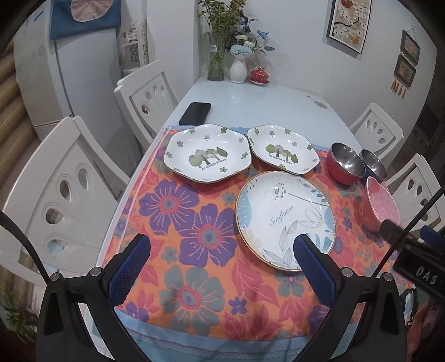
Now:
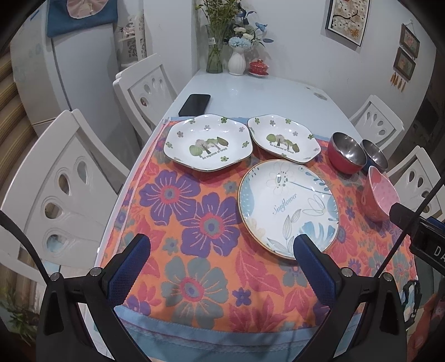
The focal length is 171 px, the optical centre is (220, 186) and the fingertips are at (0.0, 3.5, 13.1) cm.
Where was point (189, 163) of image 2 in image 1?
[189, 173]
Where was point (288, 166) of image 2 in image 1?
[287, 177]
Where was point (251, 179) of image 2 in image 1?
[249, 191]
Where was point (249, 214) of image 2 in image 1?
[246, 226]
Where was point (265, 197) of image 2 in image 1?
[263, 208]
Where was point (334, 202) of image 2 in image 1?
[331, 213]
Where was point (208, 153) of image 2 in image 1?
[207, 163]
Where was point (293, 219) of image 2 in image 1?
[290, 230]
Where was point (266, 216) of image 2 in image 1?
[263, 227]
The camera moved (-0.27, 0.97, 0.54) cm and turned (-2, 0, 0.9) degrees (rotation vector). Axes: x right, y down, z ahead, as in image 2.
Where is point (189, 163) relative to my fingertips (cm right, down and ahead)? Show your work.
Match in image 1: (189, 173)
Lens distortion: small
With the camera's turn undone = (189, 173) rotated by (2, 0, -0.9) degrees = (189, 167)
Shift in y = 167 - 163 = 4 px, too small to triangulate
Depth ≈ 34.0 cm
Right of the camera = (x - centre x) · depth / focal length = (189 - 220) · 34.0 / 171 = -6.2 cm
Down from the camera = (y - centre y) · depth / focal length = (163 - 186) · 34.0 / 171 = -4.6 cm
From the fingertips = (right, down, depth) - fingertips = (-6.2, -4.6, 34.0) - (0.0, 3.5, 13.1) = (-6.2, -8.1, 20.9) cm
If I closed now, would that point be between the fingertips? no
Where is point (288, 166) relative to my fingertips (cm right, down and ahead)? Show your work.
Match in image 1: (287, 177)
Lens distortion: small
With the camera's turn undone = (287, 177) rotated by (2, 0, -0.9) degrees = (287, 170)
Shift in y = 170 - 166 = 4 px, too small to triangulate
Depth ≈ 33.3 cm
Right of the camera ≈ 14.1 cm
Down from the camera ≈ -4.1 cm
From the fingertips = (right, down, depth) - fingertips = (14.1, -4.1, 33.3) - (0.0, 3.5, 13.1) = (14.1, -7.6, 20.2) cm
If I closed now, would that point be between the fingertips? no
